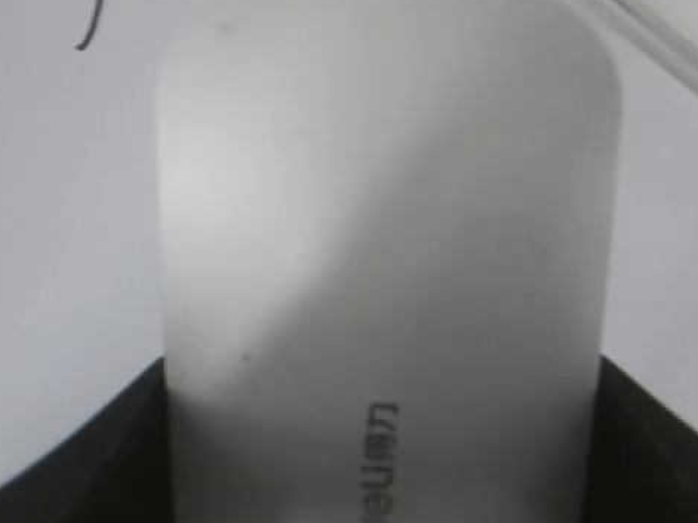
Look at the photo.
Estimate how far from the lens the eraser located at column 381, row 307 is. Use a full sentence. The camera sees the eraser located at column 381, row 307 at a depth of 9.7 cm.
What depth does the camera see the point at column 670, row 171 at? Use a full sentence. The estimated depth of the point at column 670, row 171 from the camera is 34.3 cm.
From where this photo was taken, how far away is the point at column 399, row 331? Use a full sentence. The point at column 399, row 331 appears at a camera distance of 9.8 cm.
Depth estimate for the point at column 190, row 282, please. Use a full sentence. From the viewpoint of this photo, the point at column 190, row 282 is 9.9 cm away.
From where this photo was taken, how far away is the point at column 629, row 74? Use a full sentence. The depth of the point at column 629, row 74 is 34.2 cm.
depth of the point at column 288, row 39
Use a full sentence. Seen from the camera, the point at column 288, row 39 lies at a depth of 9.1 cm.
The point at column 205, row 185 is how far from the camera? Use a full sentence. The point at column 205, row 185 sits 9.6 cm from the camera.
